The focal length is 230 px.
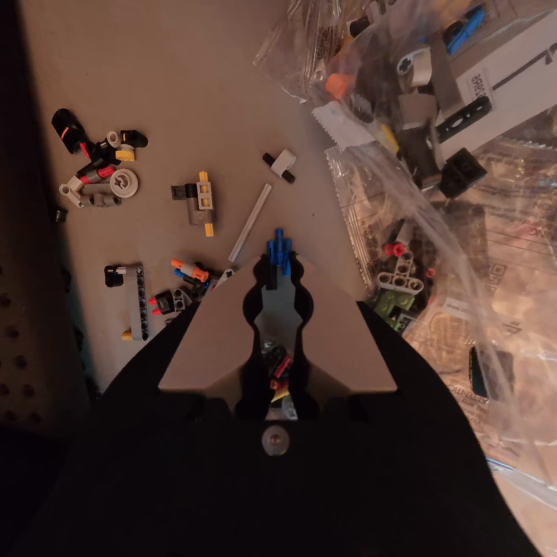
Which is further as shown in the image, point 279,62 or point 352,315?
point 279,62

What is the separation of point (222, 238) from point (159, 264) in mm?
51

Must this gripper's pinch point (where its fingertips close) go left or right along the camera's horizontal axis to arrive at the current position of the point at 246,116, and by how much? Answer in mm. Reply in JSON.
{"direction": "left", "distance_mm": 21}

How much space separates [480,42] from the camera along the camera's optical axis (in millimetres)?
106

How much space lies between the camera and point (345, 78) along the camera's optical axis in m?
0.125

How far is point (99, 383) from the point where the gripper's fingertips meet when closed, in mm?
175

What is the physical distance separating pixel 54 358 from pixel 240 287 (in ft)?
0.527

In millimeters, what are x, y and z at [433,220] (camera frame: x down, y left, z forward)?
(-31, -83, 125)

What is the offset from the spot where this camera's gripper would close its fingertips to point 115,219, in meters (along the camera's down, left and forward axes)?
(-0.027, 0.116, 0.013)

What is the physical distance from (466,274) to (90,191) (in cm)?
23.9

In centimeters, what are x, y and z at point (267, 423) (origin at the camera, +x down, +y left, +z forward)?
(3.2, 0.2, 5.2)

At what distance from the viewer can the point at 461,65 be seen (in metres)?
0.110

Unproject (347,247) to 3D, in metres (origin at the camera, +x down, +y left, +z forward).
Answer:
(-0.020, -0.045, 0.151)

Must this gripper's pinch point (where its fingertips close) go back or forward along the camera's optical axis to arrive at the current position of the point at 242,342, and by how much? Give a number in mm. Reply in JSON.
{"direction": "back", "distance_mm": 76}

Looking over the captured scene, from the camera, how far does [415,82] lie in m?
0.113

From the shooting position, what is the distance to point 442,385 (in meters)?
0.064

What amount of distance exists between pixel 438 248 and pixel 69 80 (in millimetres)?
256

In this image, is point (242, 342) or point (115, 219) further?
point (115, 219)

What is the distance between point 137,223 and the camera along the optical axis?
0.165 m

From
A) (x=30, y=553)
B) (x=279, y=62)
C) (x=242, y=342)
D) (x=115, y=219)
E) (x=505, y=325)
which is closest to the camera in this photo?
(x=30, y=553)

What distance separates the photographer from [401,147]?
11.5cm

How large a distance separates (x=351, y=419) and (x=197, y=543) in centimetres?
4.0

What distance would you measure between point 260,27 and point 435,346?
0.696ft

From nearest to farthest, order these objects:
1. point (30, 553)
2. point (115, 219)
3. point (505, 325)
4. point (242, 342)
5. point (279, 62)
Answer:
1. point (30, 553)
2. point (242, 342)
3. point (505, 325)
4. point (279, 62)
5. point (115, 219)

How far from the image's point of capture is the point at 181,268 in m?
0.149

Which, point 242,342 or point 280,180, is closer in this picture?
point 242,342

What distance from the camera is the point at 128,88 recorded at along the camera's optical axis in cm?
15.3
